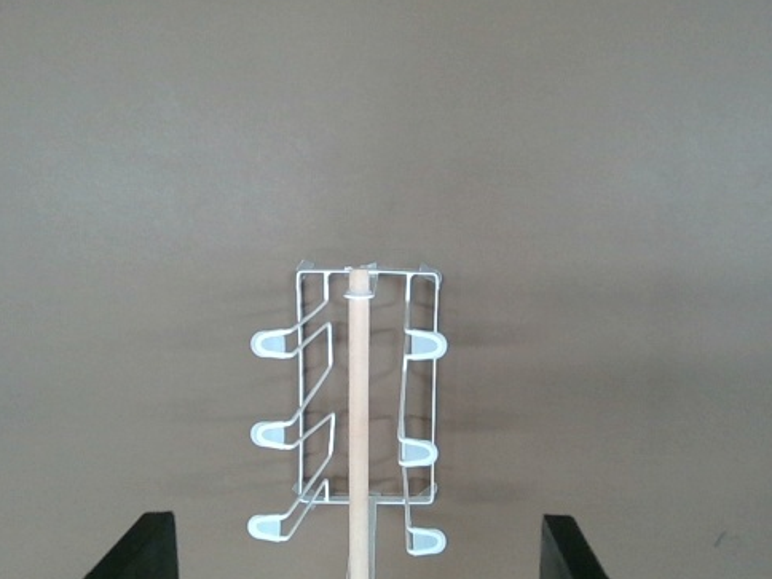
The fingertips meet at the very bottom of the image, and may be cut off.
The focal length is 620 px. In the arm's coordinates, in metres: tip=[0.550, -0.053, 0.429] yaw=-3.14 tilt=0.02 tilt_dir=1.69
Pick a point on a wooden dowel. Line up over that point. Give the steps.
Wooden dowel: pixel (358, 338)
Spot straight below the gripper: (386, 335)
Gap right in the picture ≈ -0.016 m
Gap up in the picture ≈ 0.022 m
Picture right, in the arm's axes = (cos(yaw), sin(yaw)) = (cos(-3.14), sin(-3.14)) = (-1.000, -0.002)
Picture up, in the arm's axes = (-sin(yaw), cos(yaw)) = (0.002, -1.000)
Move = gap right × picture right + gap up × picture up = -0.016 × (-1.000, -0.002) + 0.022 × (0.002, -1.000) = (0.016, -0.022) m
Target = tip + move = (0.550, -0.053) + (0.016, -0.022) = (0.566, -0.075) m
Distance to move = √(0.016² + (-0.022)²) = 0.027 m
Lined up already (within 0.02 m)? 0.027 ≥ 0.02, so no
